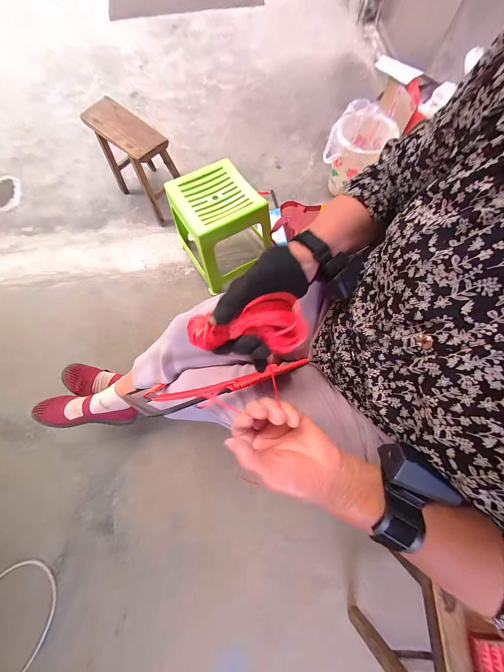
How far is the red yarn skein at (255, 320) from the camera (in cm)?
23.0
